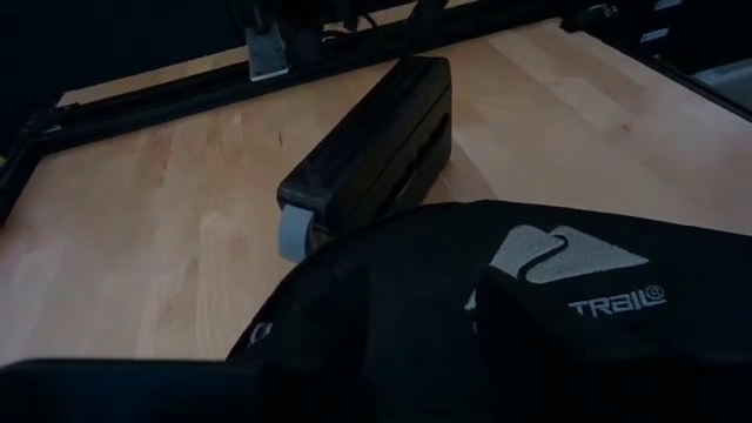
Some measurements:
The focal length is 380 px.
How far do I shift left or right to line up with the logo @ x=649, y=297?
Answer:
right by 6.6 cm
